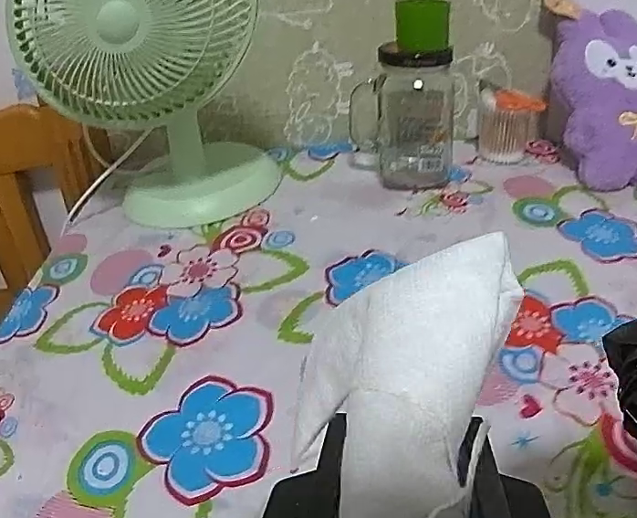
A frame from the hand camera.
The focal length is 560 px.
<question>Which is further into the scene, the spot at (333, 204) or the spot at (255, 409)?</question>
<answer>spot at (333, 204)</answer>
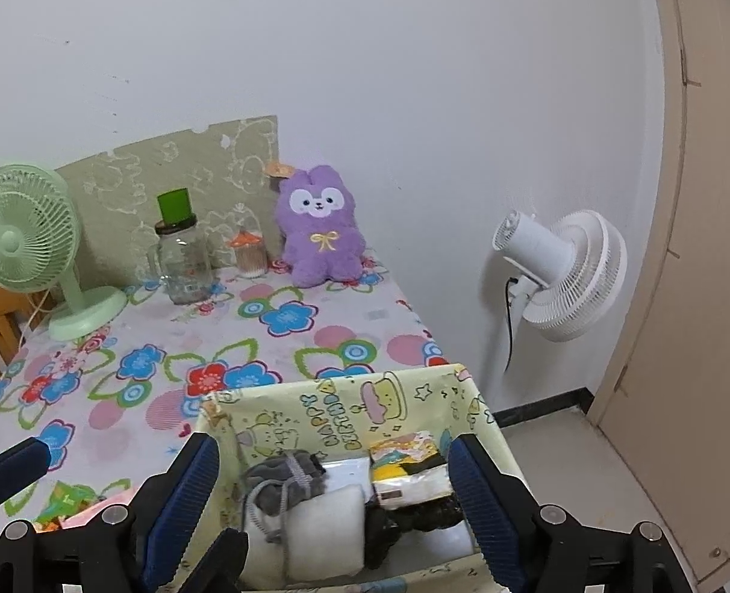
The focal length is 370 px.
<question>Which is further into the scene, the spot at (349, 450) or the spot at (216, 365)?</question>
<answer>spot at (216, 365)</answer>
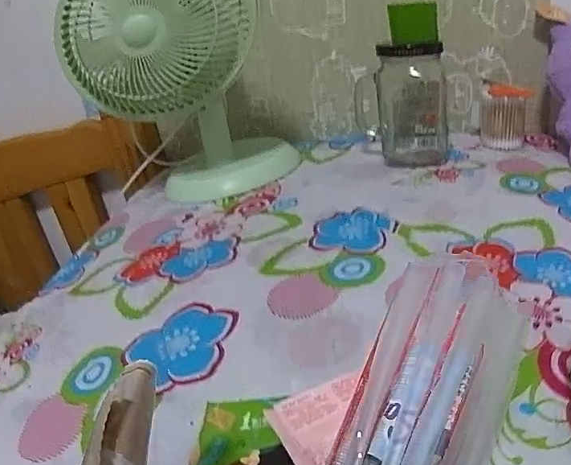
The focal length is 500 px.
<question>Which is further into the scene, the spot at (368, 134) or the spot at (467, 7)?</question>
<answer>spot at (368, 134)</answer>
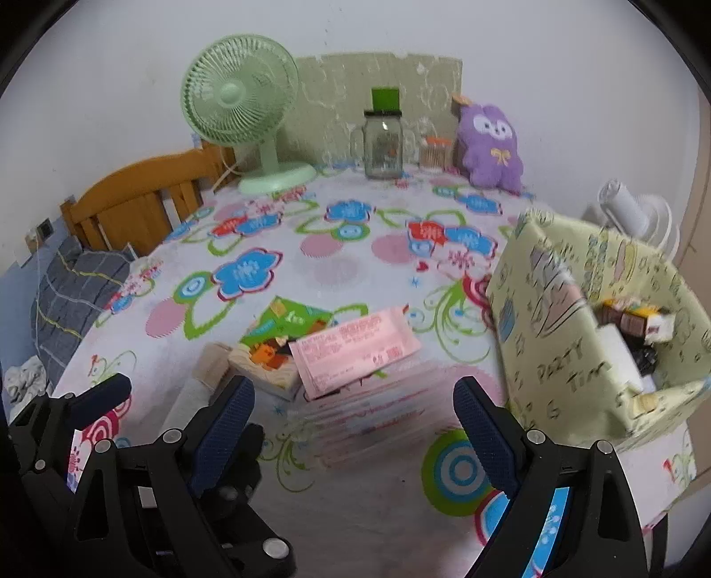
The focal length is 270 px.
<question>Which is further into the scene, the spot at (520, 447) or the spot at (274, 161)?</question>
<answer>spot at (274, 161)</answer>
